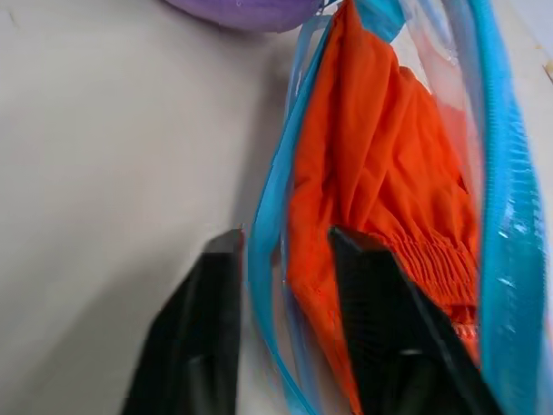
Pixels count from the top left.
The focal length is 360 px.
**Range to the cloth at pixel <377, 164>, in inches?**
5.9 inches

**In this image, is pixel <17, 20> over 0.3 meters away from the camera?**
nope

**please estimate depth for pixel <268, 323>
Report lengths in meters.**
0.121 meters

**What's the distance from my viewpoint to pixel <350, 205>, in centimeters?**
14.2 centimeters

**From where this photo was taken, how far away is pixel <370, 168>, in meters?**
0.149 meters

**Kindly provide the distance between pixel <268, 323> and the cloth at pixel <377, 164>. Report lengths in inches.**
3.1 inches

